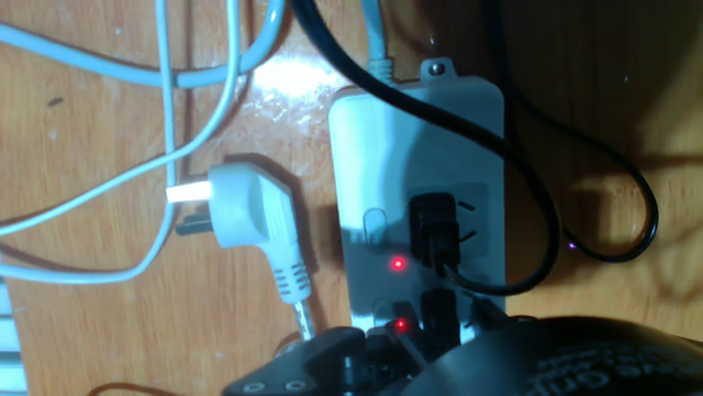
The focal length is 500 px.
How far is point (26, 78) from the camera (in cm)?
21.6
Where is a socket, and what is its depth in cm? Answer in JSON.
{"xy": [401, 158], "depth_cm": 20.0}
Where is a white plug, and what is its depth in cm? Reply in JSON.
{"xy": [249, 220], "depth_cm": 20.5}
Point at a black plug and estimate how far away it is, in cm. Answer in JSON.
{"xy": [433, 207], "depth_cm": 19.8}
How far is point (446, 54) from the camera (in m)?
0.218
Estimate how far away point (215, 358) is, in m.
0.261
